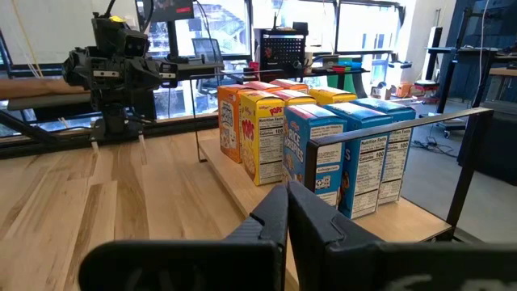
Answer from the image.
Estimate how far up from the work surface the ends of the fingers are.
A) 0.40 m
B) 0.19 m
B
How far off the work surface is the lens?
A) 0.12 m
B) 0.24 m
B
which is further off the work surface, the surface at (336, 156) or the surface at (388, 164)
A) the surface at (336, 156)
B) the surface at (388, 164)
A
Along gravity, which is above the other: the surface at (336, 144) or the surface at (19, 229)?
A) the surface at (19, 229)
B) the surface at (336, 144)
B
